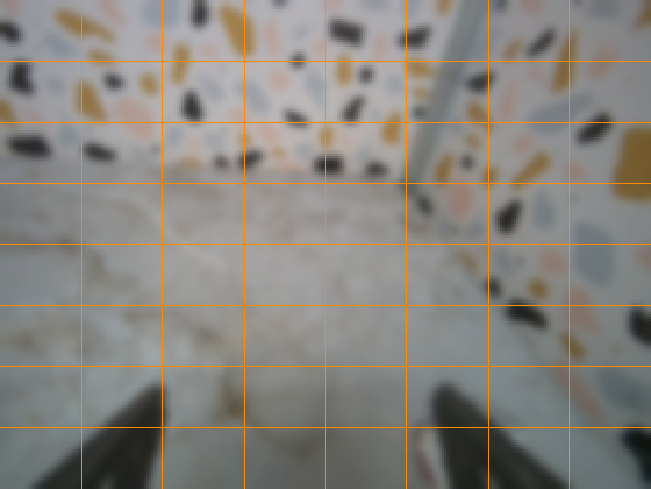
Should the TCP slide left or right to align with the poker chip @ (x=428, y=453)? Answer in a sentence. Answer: That's right.
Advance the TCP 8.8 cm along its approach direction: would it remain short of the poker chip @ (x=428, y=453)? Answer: No
